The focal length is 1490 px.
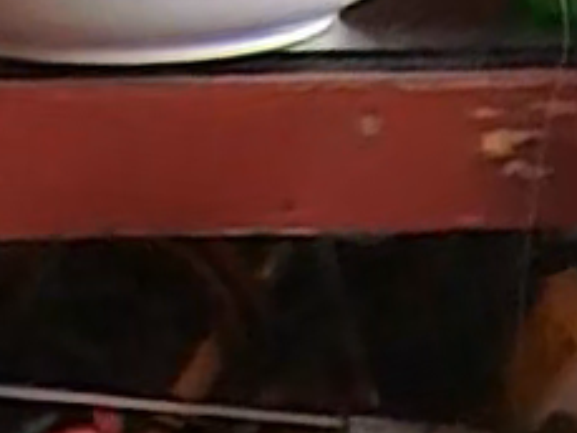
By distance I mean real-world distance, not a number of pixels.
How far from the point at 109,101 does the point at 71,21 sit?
4.7 cm

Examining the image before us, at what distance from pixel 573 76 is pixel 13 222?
0.559 feet

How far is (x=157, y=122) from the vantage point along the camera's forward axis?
1.450 feet

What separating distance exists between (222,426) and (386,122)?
0.173 m

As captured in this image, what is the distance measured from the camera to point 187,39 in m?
0.410

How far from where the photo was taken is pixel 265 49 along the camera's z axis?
44.2 centimetres

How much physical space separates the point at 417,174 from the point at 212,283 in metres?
0.148

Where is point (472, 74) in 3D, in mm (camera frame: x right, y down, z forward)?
(53, -42, 443)

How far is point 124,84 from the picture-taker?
1.407ft

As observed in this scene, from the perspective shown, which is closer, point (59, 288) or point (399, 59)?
point (399, 59)

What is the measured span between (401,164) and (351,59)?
34 millimetres

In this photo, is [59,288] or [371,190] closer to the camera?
[371,190]

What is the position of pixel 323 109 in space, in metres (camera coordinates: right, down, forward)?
(0.010, -0.031, 0.435)

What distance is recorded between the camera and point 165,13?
396 mm

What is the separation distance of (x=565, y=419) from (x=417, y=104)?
0.173m

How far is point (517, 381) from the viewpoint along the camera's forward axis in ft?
1.831

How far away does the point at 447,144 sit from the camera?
0.443 meters

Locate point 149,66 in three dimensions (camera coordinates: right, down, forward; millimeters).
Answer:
(-39, -43, 424)

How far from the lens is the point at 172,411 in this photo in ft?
1.803

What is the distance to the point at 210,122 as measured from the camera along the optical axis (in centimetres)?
44.0
